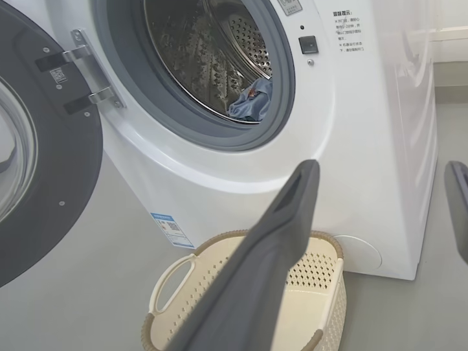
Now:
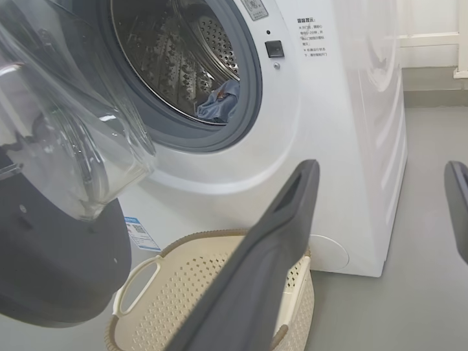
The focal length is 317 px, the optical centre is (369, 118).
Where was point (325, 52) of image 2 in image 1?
[361, 46]
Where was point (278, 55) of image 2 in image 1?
[311, 51]
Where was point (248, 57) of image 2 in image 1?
[281, 54]
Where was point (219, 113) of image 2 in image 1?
[250, 112]
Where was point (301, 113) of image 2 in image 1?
[335, 110]
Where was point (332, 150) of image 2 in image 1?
[365, 149]
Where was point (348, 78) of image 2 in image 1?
[385, 73]
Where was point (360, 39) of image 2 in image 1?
[395, 33]
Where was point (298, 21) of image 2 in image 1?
[333, 15]
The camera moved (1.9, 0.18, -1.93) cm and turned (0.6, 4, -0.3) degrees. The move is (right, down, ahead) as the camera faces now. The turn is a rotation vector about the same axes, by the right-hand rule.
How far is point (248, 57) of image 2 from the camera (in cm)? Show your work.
Match in image 1: (281, 54)
Lens distortion: small
With the camera's turn undone = (281, 54) rotated by (-0.6, -4, 0.3) degrees = (257, 56)
Shift in x = 257 - 248 = 9 px, too small to triangulate
Depth ≈ 41.6 cm
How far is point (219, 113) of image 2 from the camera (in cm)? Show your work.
Match in image 1: (250, 112)
Lens distortion: small
With the camera's turn undone = (250, 112) rotated by (-0.6, -4, 0.3) degrees = (224, 114)
Shift in x = 224 - 219 = 5 px, too small to triangulate
Depth ≈ 58.7 cm
